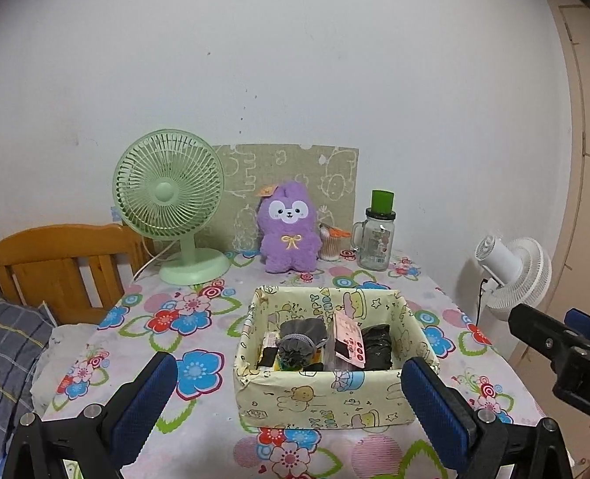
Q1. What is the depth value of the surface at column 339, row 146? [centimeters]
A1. Along the camera's viewing axis, the surface at column 339, row 146 is 67.7 cm out.

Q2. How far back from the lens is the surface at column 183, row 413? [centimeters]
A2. The range from the camera to the surface at column 183, row 413 is 25.1 cm.

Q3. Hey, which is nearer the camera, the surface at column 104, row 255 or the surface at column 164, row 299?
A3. Of the surface at column 104, row 255 and the surface at column 164, row 299, the one in front from the camera's view is the surface at column 164, row 299.

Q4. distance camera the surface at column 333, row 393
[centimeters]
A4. The z-distance from the camera to the surface at column 333, row 393 is 21.1 cm.

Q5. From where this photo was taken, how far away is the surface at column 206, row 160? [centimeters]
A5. The distance from the camera to the surface at column 206, row 160 comes out to 45.9 cm.

